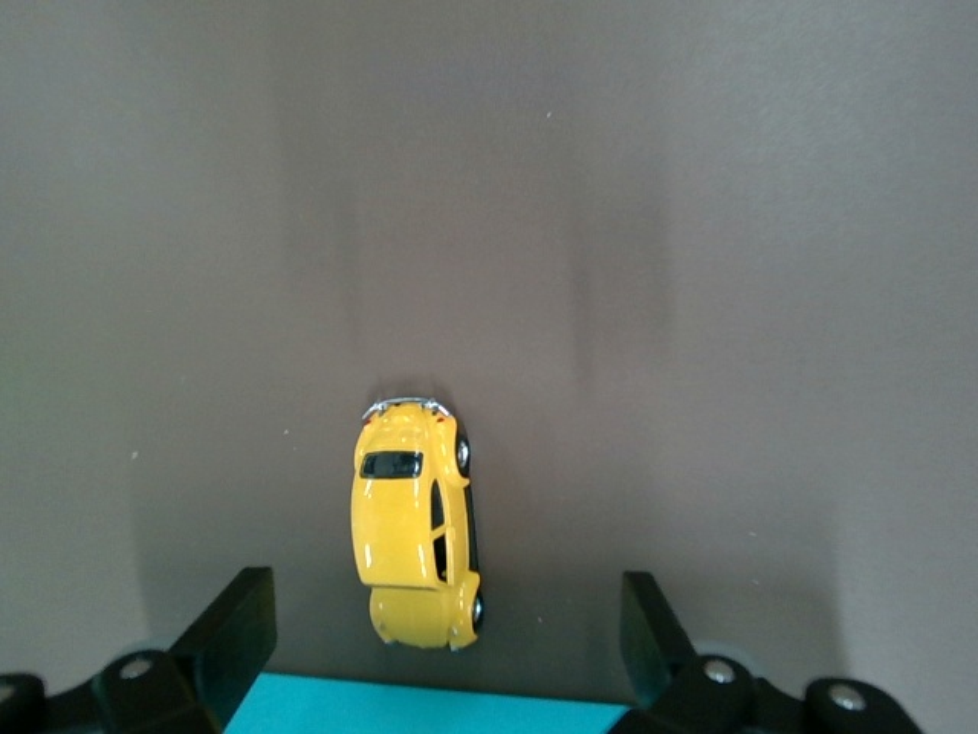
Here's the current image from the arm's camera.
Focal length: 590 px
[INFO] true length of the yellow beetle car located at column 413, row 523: 102 mm
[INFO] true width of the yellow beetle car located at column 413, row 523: 50 mm
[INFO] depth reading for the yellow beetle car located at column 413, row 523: 221 mm
